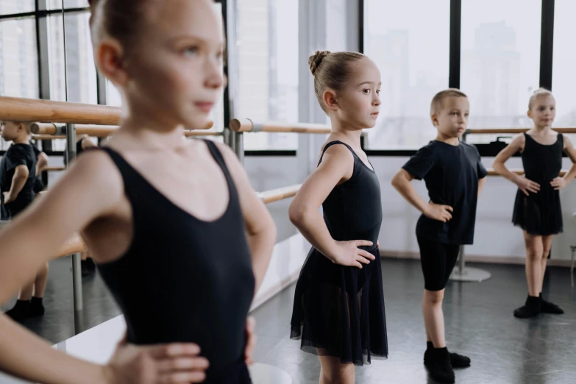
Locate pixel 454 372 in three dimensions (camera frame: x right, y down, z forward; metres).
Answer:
(0.66, 0.72, 2.20)

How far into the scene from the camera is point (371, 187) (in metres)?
1.38

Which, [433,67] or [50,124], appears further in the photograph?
[433,67]

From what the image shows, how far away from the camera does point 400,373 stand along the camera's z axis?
217 centimetres

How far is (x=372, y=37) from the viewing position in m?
4.59

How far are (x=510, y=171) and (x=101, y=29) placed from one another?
9.87 ft

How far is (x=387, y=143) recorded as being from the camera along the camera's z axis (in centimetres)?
457

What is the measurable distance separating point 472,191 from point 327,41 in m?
2.29

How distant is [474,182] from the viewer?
2.14m

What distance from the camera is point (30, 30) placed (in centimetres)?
336

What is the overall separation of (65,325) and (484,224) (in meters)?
3.08

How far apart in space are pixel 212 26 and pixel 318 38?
3.59 metres

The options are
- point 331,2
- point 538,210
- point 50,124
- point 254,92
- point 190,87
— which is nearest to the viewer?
point 190,87

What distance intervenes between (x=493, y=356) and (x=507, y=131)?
1.82 m

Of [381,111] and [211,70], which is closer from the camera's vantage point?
[211,70]

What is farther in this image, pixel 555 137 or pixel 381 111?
pixel 381 111

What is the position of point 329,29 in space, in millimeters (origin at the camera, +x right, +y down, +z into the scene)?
(312, -1214, 4129)

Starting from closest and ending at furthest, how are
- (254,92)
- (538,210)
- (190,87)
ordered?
(190,87) → (538,210) → (254,92)

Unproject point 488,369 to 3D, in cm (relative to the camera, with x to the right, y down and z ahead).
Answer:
(80, 71, 221)

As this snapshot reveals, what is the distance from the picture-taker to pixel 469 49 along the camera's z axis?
4.31 metres

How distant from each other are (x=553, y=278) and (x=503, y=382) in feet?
6.13

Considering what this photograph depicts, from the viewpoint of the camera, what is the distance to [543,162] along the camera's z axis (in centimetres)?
298

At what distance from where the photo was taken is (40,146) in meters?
3.53
